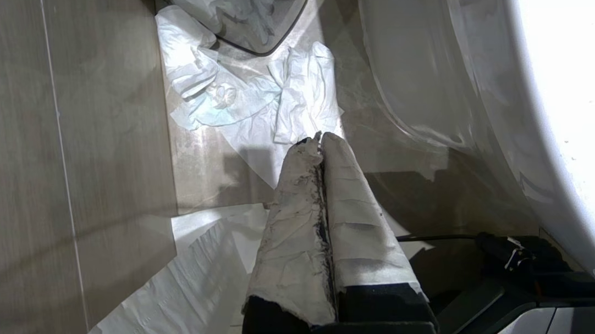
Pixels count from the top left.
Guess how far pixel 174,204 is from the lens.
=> The depth of pixel 174,204 is 59 centimeters.
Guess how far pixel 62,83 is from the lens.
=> The depth of pixel 62,83 is 34 centimeters.
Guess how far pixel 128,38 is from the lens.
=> The depth of pixel 128,38 is 47 centimeters.
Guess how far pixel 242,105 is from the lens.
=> The depth of pixel 242,105 is 58 centimeters.
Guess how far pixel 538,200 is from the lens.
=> The depth of pixel 538,200 is 22 centimeters.
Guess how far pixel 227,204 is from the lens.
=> The depth of pixel 227,204 is 61 centimeters.
